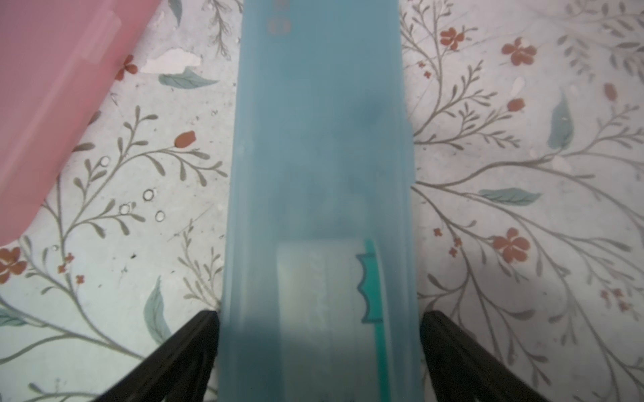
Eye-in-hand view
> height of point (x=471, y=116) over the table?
0 millimetres
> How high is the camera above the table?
109 millimetres
